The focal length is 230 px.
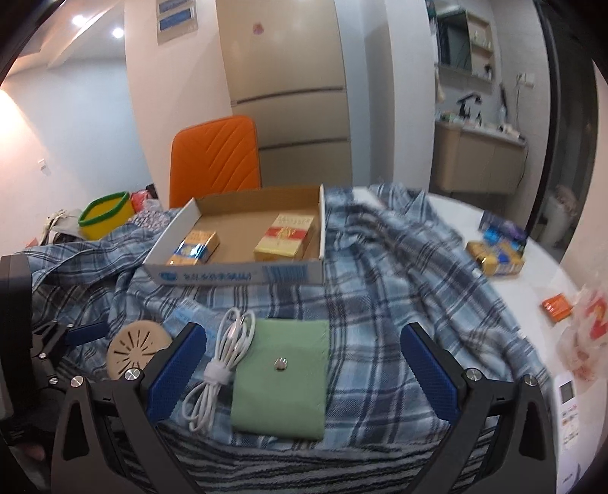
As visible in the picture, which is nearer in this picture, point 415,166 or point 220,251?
point 220,251

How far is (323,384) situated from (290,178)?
3.428 feet

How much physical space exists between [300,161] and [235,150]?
0.494 metres

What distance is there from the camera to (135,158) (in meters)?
2.427

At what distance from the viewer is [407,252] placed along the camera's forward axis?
255 millimetres

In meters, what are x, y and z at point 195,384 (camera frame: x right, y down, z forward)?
(-0.097, 0.115, 0.170)

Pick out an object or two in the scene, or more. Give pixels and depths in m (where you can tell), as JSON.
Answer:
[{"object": "green snap pouch", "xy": [283, 374], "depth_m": 0.158}, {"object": "coiled white cable", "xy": [224, 361]}]

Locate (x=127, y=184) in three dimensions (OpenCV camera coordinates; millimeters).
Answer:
(-2420, -995, 2426)

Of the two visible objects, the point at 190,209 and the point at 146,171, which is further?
the point at 146,171

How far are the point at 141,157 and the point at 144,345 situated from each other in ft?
11.652

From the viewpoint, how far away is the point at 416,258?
0.246 m

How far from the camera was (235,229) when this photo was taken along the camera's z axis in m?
0.368

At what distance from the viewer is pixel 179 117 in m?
1.251

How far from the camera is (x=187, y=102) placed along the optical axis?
3.898 feet

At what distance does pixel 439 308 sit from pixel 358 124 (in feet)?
5.006

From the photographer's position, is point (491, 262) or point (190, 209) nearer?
point (491, 262)

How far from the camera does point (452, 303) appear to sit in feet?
0.638

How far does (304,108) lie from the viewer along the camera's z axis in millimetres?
872
